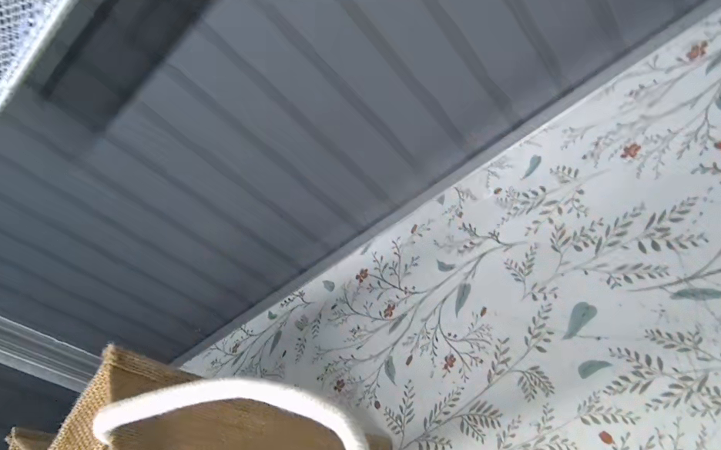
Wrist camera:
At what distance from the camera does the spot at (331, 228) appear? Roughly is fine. 67 cm
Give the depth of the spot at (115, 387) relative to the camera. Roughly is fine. 29 cm
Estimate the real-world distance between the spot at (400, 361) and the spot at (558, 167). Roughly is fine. 22 cm
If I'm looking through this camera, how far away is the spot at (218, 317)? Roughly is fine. 81 cm
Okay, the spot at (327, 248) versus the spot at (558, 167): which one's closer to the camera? the spot at (558, 167)
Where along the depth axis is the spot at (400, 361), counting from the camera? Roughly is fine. 49 cm
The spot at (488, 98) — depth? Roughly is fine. 54 cm
